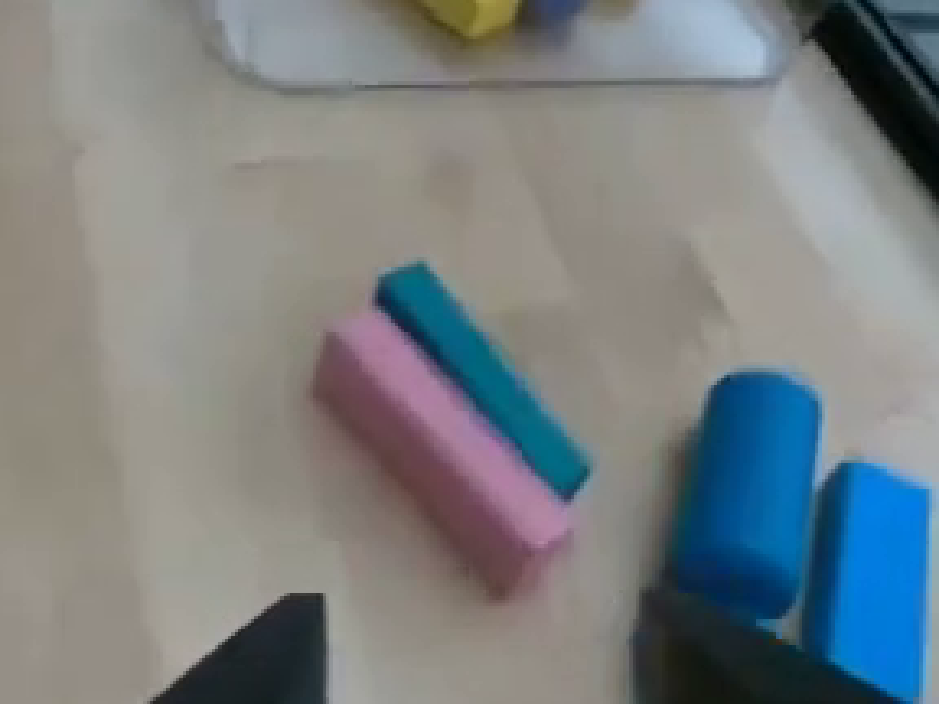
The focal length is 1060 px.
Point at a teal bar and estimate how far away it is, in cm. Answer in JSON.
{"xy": [484, 379], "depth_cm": 25.5}
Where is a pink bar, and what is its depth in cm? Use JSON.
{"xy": [441, 451], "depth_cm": 24.5}
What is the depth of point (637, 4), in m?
0.408
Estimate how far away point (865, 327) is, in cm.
33.6
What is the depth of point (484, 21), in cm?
36.9
